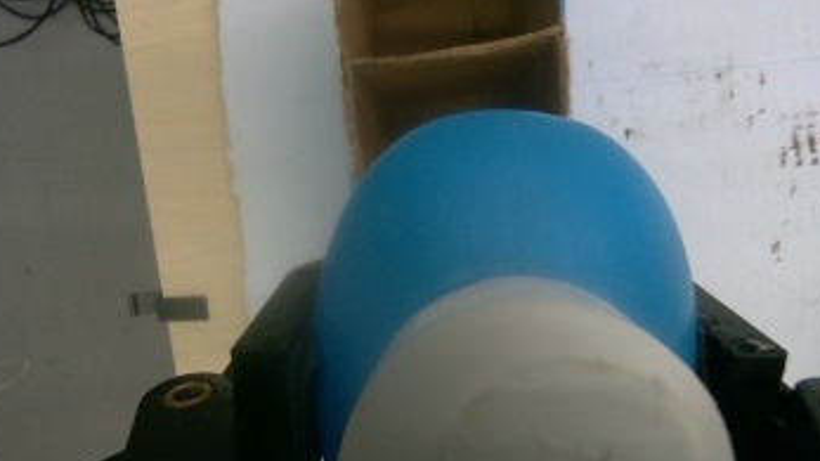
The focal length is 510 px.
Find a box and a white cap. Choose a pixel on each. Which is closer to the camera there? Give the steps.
Box: pixel (443, 29), depth: about 37.7 cm
White cap: pixel (502, 452), depth: about 5.2 cm
Depths: 5.2 < 37.7
Closer to the camera: white cap
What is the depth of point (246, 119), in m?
0.41
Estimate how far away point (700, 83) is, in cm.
37.7
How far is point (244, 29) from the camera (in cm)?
39.6
